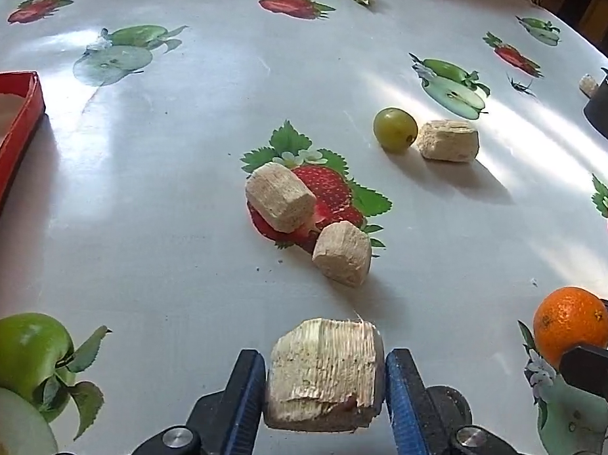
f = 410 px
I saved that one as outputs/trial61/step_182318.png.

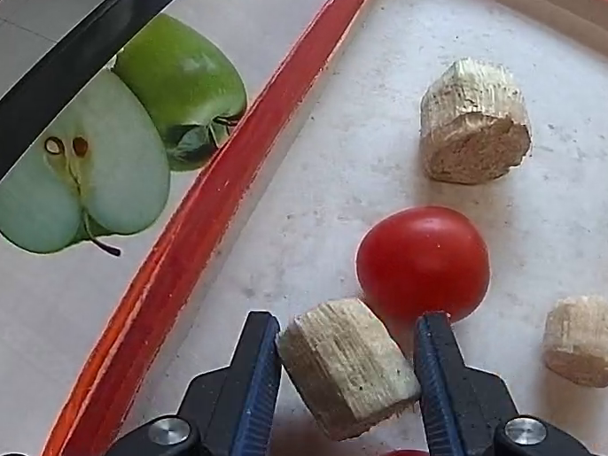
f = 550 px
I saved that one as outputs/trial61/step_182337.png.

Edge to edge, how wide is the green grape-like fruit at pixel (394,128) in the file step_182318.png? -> 2.8 centimetres.
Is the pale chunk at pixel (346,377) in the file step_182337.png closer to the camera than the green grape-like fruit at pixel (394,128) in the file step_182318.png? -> Yes.
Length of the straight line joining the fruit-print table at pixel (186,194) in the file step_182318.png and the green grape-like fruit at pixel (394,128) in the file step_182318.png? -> 12.3 centimetres.
